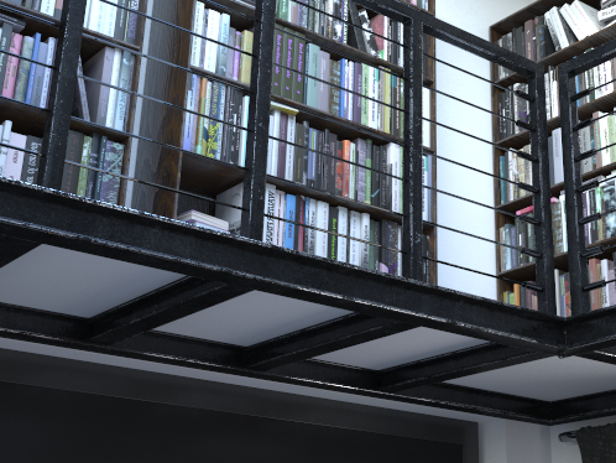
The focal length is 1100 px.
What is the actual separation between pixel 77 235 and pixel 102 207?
0.09 meters

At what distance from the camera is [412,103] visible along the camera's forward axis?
3.05 metres

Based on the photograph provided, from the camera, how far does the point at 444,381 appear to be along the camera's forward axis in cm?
400

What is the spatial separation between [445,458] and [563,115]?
149 cm

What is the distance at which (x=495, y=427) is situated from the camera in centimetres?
429

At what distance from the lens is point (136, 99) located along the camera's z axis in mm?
3273

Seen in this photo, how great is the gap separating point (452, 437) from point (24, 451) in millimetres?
1667

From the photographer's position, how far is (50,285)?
2.95 m

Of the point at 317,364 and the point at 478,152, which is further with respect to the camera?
the point at 478,152

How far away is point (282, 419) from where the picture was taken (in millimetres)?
3795

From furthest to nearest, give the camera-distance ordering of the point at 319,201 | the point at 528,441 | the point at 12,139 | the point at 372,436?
the point at 528,441 → the point at 372,436 → the point at 319,201 → the point at 12,139

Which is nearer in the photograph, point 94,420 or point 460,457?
point 94,420

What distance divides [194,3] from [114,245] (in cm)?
134

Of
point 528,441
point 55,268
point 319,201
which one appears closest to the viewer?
point 55,268

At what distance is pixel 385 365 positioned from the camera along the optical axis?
377 cm

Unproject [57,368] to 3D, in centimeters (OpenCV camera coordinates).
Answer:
(-74, 40, 338)

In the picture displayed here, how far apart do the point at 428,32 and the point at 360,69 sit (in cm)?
68

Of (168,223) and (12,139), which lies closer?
(168,223)

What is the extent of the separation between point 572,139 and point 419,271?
0.78 meters

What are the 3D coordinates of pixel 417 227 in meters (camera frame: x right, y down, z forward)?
(0.29, -0.01, 2.94)

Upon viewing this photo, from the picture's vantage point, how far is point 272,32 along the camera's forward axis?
111 inches

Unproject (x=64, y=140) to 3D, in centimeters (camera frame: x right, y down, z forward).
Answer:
(-52, -20, 239)

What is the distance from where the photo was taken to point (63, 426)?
132 inches
